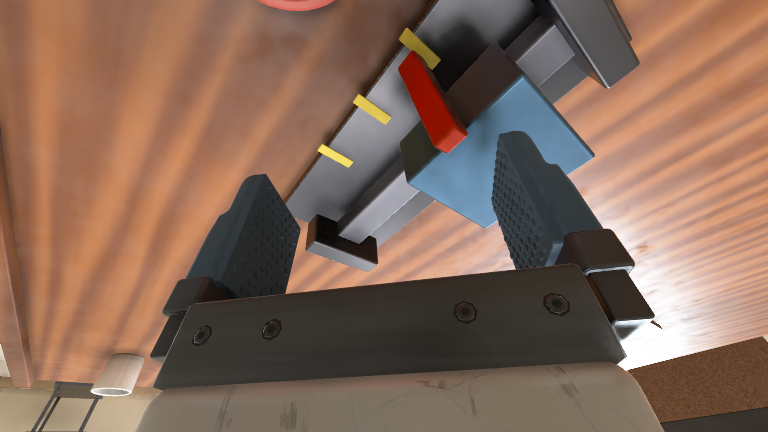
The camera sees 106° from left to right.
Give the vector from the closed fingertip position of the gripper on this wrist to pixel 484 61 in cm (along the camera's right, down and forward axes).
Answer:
(5.0, -6.5, 1.6)

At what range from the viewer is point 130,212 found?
0.290 meters

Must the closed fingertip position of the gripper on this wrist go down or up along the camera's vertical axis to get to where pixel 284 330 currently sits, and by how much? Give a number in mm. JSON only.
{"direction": "down", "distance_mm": 38}

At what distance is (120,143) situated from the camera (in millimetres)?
234

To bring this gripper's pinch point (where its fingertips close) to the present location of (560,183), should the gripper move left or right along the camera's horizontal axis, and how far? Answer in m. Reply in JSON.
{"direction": "right", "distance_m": 0.052}

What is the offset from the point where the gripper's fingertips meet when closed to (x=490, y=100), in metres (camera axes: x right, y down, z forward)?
(0.048, -0.040, 0.001)

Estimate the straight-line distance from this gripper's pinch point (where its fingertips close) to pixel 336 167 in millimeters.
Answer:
129

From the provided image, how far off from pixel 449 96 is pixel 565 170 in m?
0.077

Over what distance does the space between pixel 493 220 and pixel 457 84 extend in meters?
0.088

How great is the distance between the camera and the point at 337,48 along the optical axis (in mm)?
195

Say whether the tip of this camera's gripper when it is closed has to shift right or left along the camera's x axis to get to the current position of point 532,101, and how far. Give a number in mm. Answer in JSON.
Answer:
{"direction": "right", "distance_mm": 67}

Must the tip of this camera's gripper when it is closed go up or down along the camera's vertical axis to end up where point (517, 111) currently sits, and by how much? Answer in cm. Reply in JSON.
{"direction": "up", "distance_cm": 3.6}

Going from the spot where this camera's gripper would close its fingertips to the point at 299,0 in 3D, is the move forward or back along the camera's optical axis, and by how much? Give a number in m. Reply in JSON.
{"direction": "forward", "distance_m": 0.035}

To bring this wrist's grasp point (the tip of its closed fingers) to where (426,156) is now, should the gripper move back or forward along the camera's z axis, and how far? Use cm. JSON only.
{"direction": "forward", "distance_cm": 2.5}

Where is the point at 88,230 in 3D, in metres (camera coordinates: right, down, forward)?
(-0.308, 0.015, 0.304)

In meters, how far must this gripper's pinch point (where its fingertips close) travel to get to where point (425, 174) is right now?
0.037

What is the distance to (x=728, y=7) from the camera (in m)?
0.195

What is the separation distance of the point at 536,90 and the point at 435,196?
0.072m

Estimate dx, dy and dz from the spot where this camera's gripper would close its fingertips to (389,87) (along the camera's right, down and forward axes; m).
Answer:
(0.004, -0.077, 0.071)

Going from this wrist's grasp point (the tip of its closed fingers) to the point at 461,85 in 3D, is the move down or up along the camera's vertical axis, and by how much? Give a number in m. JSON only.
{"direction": "up", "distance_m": 0.057}
